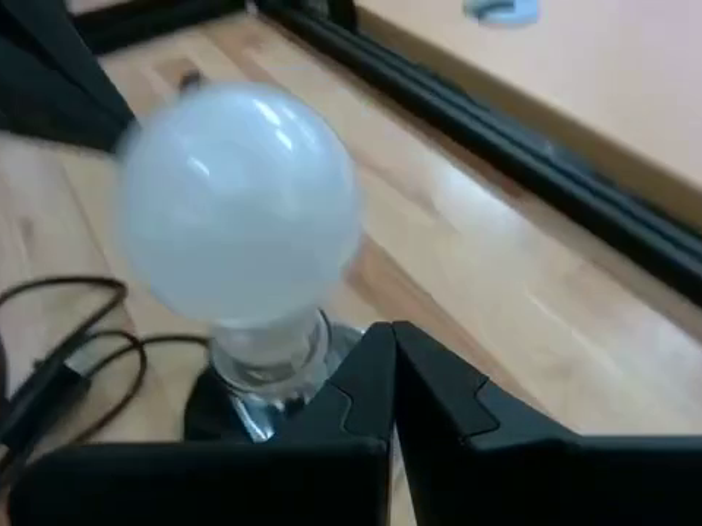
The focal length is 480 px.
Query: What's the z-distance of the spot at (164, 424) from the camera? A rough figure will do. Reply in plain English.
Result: The camera is 0.22 m from the spot at (164, 424).
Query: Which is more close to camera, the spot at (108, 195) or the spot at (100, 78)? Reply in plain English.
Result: Should be the spot at (100, 78).
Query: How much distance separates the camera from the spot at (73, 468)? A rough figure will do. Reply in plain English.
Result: About 0.03 m from the camera.
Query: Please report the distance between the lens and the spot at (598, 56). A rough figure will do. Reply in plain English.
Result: About 0.40 m from the camera.
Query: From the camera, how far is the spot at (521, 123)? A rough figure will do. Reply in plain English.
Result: 0.37 m or so.
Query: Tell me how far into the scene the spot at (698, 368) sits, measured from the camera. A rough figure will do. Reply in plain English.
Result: That's 0.22 m.
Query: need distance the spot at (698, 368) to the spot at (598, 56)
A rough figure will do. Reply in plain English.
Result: My estimate is 0.29 m.
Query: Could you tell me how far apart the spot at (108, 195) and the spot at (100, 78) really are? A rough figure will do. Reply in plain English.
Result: 0.23 m
